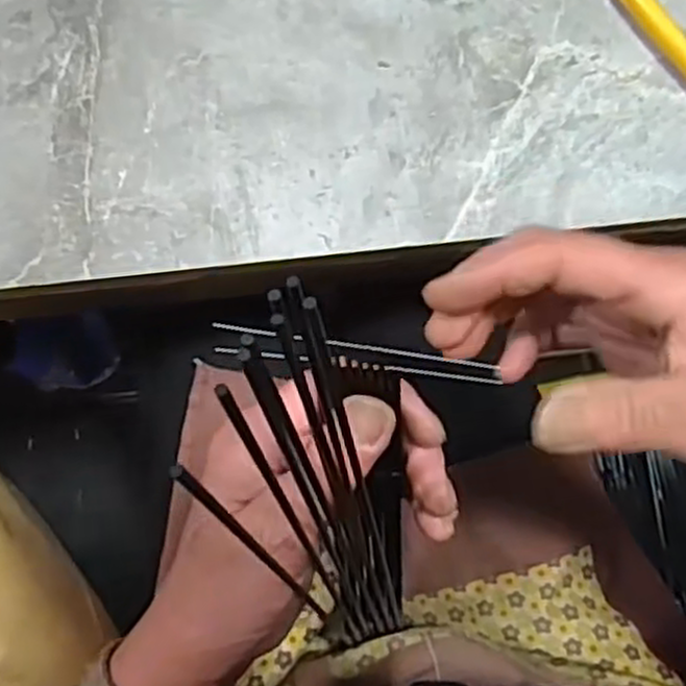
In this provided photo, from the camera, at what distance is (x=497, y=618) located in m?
0.491

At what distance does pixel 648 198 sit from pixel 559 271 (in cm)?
13.3

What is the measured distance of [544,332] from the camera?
1.094 feet

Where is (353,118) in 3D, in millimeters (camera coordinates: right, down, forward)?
(5, -107, 382)

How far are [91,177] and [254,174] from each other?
0.076 meters

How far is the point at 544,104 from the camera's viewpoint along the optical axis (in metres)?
0.386

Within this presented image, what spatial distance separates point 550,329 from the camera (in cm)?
33.4

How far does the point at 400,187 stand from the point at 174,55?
4.95 inches

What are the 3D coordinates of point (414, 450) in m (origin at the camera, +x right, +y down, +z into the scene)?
(0.026, 0.040, 0.306)

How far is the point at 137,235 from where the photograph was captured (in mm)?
368

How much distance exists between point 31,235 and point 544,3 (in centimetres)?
26.9

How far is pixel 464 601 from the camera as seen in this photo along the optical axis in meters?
0.501

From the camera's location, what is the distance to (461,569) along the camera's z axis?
0.502m

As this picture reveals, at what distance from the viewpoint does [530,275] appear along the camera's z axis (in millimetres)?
278

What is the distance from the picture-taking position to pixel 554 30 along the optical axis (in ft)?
1.287

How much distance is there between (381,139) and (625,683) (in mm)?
334

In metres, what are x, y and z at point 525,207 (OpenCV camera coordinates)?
(0.084, -0.063, 0.377)
